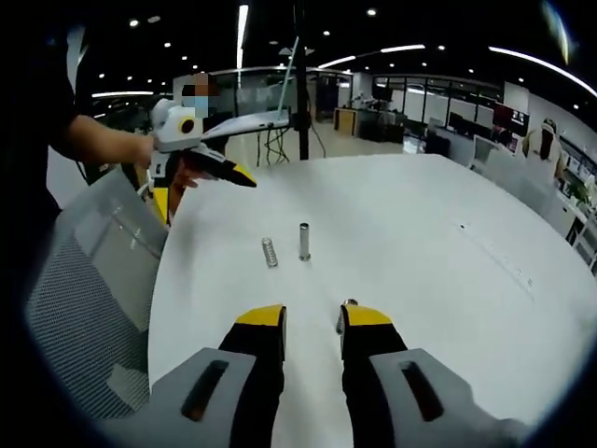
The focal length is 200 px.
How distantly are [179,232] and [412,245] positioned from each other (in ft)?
1.408

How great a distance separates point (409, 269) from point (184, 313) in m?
0.315

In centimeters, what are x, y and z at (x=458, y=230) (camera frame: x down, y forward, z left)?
(2.2, 33.2, -32.5)

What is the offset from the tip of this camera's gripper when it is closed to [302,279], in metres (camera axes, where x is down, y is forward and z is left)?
(0.016, 0.124, 0.009)

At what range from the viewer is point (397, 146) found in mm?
4363

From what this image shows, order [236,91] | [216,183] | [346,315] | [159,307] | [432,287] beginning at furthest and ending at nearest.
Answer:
[236,91], [216,183], [432,287], [159,307], [346,315]

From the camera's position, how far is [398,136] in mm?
4528

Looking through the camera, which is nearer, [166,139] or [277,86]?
[166,139]

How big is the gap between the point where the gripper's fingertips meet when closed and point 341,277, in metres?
0.134

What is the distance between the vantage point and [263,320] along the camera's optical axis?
88 millimetres

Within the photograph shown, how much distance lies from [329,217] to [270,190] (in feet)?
0.569

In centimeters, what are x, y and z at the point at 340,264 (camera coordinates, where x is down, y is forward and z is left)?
(6.3, 27.1, -4.9)

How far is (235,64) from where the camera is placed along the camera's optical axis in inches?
159.72

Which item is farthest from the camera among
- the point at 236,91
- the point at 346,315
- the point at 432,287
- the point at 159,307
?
the point at 236,91

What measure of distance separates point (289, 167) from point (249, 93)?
534.8cm

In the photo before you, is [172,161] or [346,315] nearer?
[346,315]

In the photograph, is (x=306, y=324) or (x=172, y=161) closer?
(x=306, y=324)

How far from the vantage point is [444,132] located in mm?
3189

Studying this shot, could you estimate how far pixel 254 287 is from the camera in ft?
0.778

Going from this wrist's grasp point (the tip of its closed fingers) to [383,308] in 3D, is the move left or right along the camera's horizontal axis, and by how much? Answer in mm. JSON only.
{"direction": "right", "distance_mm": 89}

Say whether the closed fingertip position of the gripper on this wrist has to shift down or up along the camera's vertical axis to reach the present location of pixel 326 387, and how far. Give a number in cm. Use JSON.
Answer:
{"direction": "down", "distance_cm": 9.4}

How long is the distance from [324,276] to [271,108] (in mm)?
5627

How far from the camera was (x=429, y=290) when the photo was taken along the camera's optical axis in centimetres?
22.0

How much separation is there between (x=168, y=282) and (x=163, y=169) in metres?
0.162

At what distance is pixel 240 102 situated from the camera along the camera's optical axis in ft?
14.957

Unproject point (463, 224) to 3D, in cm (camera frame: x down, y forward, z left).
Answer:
(1.1, 34.8, -35.7)

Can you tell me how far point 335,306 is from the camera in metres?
0.214
